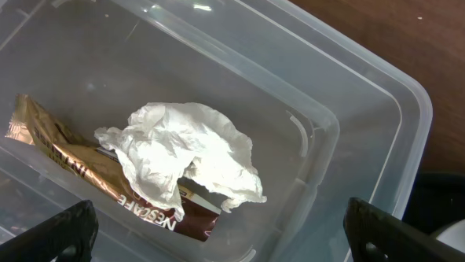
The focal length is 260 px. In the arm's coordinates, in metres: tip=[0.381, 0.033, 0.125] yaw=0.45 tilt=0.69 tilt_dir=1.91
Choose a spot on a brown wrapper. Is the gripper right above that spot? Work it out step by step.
Brown wrapper: pixel (36, 129)
Where the gripper would land: (208, 196)
Offset right in the picture ≈ -0.129 m
Offset up in the picture ≈ 0.047 m
Picture right, in the arm's axes = (cos(yaw), sin(yaw)) = (cos(0.45), sin(0.45)) = (0.900, 0.435)
Picture up, in the arm's axes = (-sin(yaw), cos(yaw)) = (-0.435, 0.900)
Move = offset right · picture right + offset up · picture up = -0.129 · (0.900, 0.435) + 0.047 · (-0.435, 0.900) = (-0.137, -0.014) m
Target = tip + move = (0.381, 0.033) + (-0.137, -0.014) = (0.244, 0.019) m
Distance to move = √((-0.137)² + (-0.014)²) = 0.138 m
Lined up (within 0.02 m)? 0.138 ≥ 0.02, so no
